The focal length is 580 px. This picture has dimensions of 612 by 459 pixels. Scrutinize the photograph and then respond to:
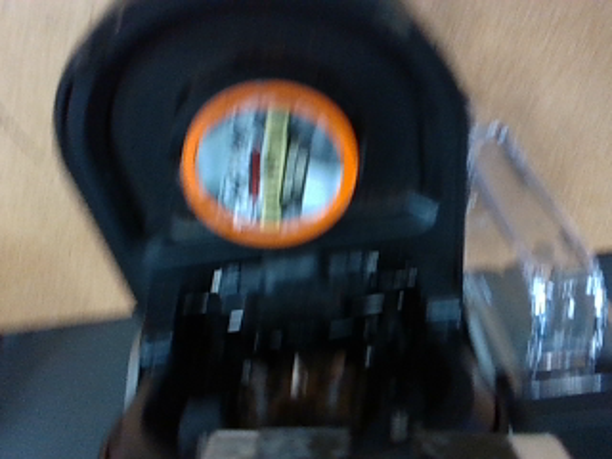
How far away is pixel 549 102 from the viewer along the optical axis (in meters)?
0.47

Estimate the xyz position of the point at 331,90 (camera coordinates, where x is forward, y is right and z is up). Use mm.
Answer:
(169, 5, 40)

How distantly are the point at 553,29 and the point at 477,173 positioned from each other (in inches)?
8.28

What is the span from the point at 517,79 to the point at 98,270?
41.1 cm

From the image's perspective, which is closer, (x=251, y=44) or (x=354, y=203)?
(x=251, y=44)

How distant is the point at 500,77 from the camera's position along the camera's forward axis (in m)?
0.46

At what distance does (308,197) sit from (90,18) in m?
0.31

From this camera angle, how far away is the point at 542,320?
0.776ft

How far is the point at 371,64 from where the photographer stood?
6.53 inches

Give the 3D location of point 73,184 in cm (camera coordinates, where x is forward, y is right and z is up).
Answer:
(17.6, -7.3, 1.3)

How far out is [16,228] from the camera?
52.5cm

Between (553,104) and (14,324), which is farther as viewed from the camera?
(14,324)

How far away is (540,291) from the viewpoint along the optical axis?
0.24m

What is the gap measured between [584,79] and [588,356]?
30.1 cm

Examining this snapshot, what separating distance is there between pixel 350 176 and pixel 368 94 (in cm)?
2.5

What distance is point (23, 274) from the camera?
0.56m

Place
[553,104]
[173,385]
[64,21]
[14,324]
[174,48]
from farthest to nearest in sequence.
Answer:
1. [14,324]
2. [553,104]
3. [64,21]
4. [173,385]
5. [174,48]

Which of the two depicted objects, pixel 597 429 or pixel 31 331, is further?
pixel 31 331

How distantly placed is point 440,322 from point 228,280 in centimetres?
7.4

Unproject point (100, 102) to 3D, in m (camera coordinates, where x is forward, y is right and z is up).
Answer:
(0.164, -0.060, 0.035)

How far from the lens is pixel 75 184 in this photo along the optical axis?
17.6 cm

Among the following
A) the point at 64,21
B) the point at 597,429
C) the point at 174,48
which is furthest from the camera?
the point at 64,21

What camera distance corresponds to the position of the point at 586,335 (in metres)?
0.23
